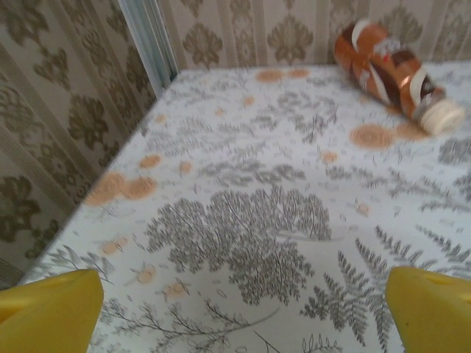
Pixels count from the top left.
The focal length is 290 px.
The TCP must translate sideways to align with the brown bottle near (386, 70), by 15.0 centimeters to the right.
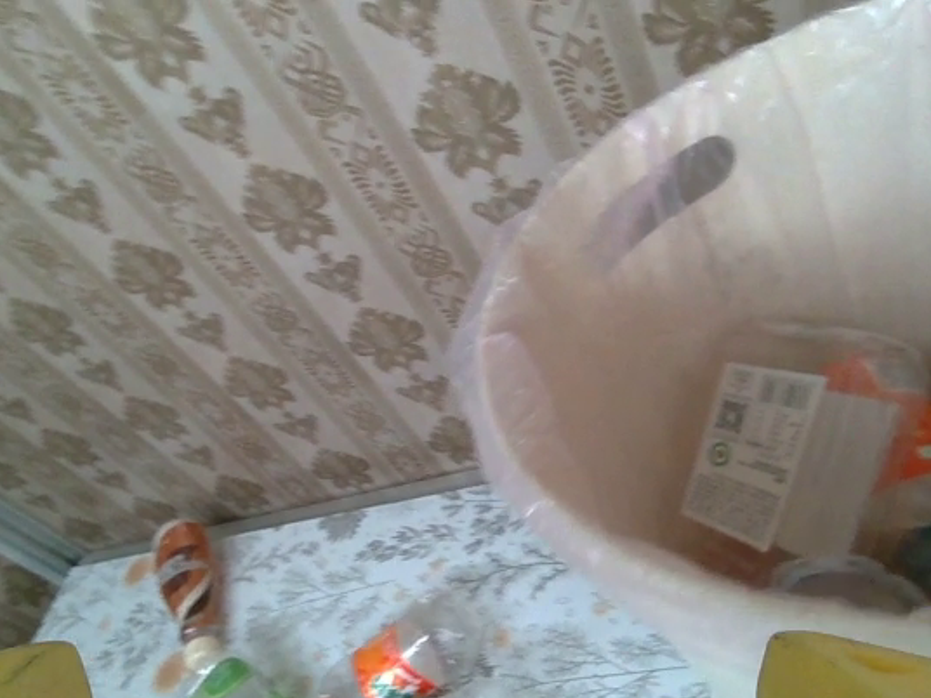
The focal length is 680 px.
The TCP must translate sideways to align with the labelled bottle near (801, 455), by 17.5 centimeters to the right.
